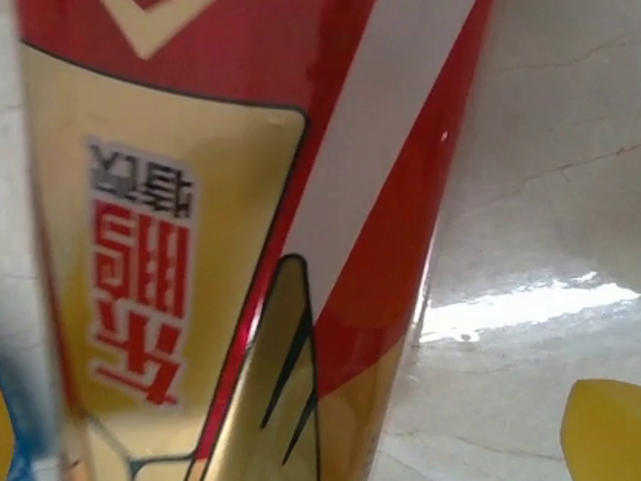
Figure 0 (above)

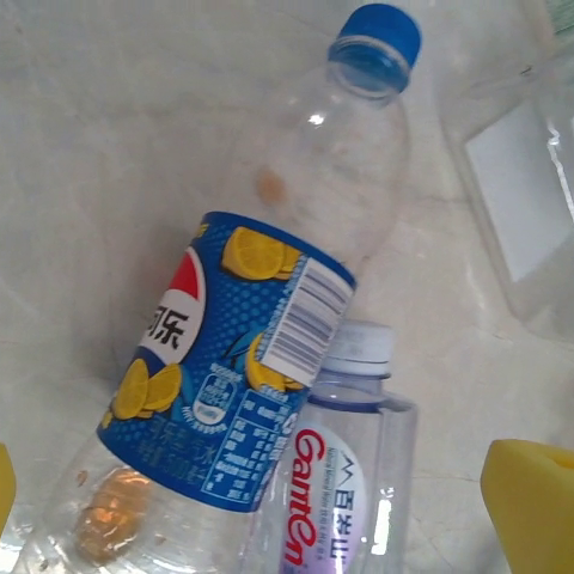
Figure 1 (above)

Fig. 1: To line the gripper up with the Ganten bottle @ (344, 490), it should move 1.3 inches to the right and 2.2 inches down.
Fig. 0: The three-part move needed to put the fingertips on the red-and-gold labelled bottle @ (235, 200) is 0.2 inches to the left, 1.6 inches up and 0.3 inches back.
